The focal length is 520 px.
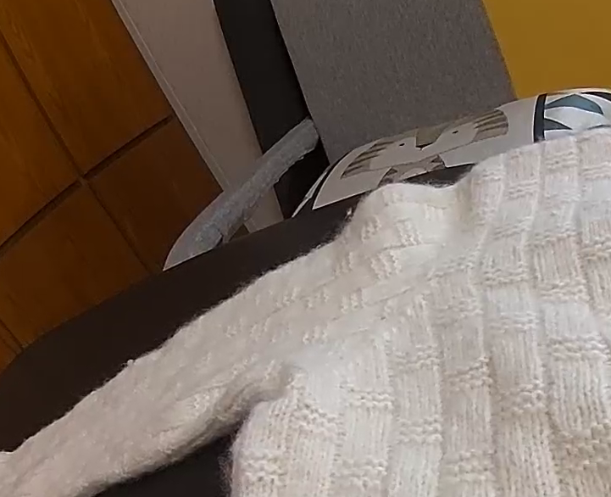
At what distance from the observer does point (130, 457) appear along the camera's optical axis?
253 millimetres

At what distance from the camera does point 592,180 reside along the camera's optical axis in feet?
0.689

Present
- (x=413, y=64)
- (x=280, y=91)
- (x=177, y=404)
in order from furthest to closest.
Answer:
(x=280, y=91), (x=413, y=64), (x=177, y=404)

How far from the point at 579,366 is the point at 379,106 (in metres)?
0.868

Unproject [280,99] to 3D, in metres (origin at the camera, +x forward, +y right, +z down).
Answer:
(1.101, -0.065, -0.322)

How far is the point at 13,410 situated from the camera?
1.839 feet

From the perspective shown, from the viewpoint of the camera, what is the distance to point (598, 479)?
0.095 m

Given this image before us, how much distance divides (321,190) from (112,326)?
374 mm

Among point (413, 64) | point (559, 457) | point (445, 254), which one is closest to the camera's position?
point (559, 457)

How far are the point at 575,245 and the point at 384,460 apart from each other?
105mm

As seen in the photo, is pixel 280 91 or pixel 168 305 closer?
pixel 168 305

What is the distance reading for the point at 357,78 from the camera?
941 millimetres

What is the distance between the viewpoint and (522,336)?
14.6cm

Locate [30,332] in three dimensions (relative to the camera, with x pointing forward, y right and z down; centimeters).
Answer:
(98.0, -58.7, 13.1)

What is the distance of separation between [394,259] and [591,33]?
0.700 metres

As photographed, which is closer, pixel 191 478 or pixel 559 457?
pixel 559 457

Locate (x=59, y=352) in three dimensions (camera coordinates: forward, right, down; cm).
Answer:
(61.0, -32.1, 11.0)

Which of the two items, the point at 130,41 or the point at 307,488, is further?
the point at 130,41

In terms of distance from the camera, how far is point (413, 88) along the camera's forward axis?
888 mm

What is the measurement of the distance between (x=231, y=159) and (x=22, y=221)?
2.157 ft

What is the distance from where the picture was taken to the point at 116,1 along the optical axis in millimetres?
1352

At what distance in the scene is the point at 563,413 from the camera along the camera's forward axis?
114 mm

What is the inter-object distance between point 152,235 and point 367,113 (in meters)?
0.660
